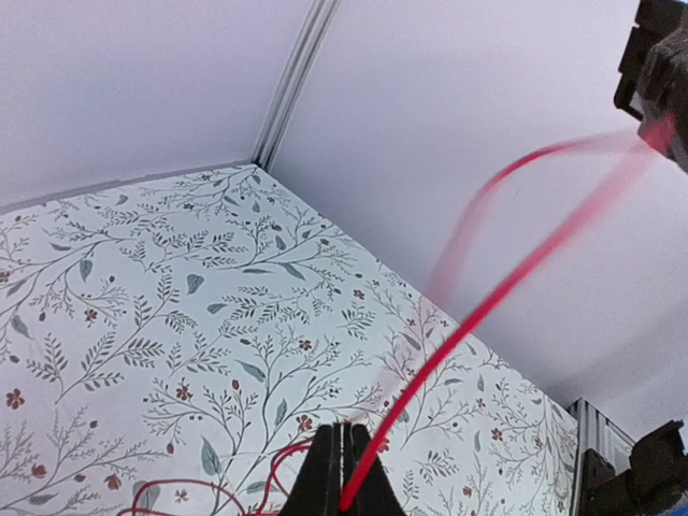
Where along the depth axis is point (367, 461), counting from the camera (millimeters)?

73 mm

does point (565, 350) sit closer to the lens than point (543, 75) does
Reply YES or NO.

NO

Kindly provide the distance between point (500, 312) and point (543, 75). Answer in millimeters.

359 mm

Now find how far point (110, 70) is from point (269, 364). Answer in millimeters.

386 mm

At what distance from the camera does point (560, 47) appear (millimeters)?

383 mm

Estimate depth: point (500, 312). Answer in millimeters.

536 mm

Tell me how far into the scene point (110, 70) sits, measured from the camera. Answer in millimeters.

342 mm

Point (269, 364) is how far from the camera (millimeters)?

329 mm

